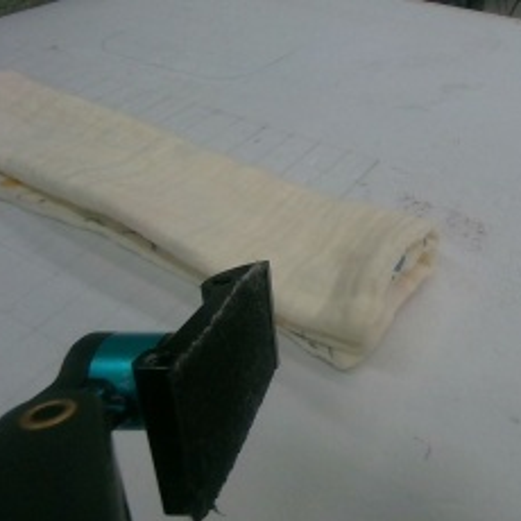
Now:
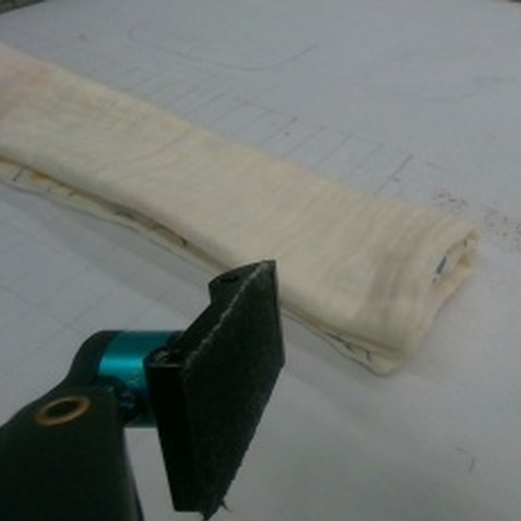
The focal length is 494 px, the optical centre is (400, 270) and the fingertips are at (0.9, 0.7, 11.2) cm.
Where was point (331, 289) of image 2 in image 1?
[295, 289]
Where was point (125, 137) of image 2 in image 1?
[98, 144]
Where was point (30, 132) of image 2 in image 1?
[4, 137]
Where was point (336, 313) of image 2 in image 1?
[299, 312]
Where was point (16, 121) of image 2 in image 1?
out of view
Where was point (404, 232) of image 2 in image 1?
[367, 233]
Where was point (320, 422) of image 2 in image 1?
[283, 416]
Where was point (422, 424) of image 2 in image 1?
[382, 416]
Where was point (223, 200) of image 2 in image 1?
[191, 205]
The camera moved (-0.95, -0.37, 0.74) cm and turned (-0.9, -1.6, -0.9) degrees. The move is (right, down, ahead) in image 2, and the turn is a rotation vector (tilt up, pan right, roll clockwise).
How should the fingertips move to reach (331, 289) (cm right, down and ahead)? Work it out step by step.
Match in image 1: (295, 289)
Lens distortion: small
Without the rotation = (295, 289) rotated by (0.9, 1.6, 0.9) degrees = (309, 280)
Shift in x = 309 - 331 = -22 px
Pixels from centre = 309 - 400 = -91 px
Depth = (focal length · move right - pixels from centre · move ahead) / shift = (494 · (-0.95) - (-91) · 0.74) / (-22) = (-469.3 - (-67.34)) / (-22) = -401.96 / (-22) = 18.3 cm
Right of the camera = (x - centre x) · depth / focal length = (331 - 400) · 18.3 / 494 = -2.6 cm
Down from the camera = (y - centre y) · depth / focal length = (289 - 270) · 18.3 / 494 = 0.7 cm
From the fingertips = (right, down, depth) - fingertips = (-2.6, 0.7, 18.3) - (0.9, 0.7, 11.2) = (-3.5, 0.0, 7.1) cm
Between the fingers? no
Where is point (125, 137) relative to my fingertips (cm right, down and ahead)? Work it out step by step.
Match in image 1: (98, 144)
Lens distortion: small
Without the rotation = (98, 144) rotated by (0.9, 1.6, 0.9) degrees = (117, 133)
Shift in x = 117 - 125 = -8 px, too small to triangulate
Depth by eye ≈ 24.7 cm
Right of the camera ≈ -13.9 cm
Down from the camera ≈ -6.8 cm
From the fingertips = (right, down, depth) - fingertips = (-13.9, -6.8, 24.7) - (0.9, 0.7, 11.2) = (-14.8, -7.5, 13.5) cm
Between the fingers? no
